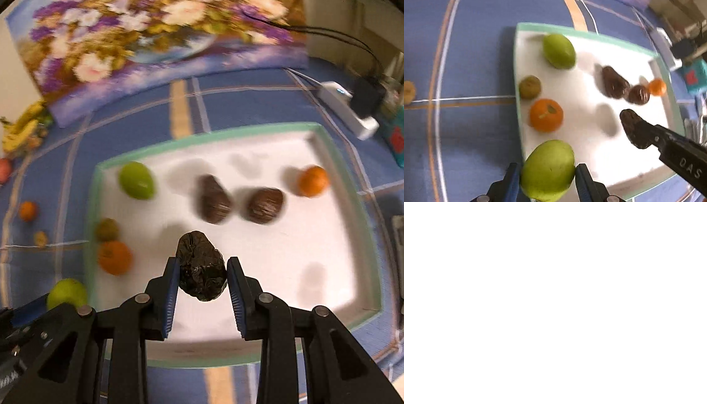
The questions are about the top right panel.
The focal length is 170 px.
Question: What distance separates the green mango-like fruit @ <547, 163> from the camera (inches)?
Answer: The camera is 4.2 inches from the green mango-like fruit @ <547, 163>.

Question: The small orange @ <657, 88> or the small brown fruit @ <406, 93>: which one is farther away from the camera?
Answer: The small orange is farther.

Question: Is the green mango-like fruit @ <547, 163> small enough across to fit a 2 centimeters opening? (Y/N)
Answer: N

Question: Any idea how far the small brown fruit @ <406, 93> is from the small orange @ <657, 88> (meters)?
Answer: My estimate is 0.363 meters.

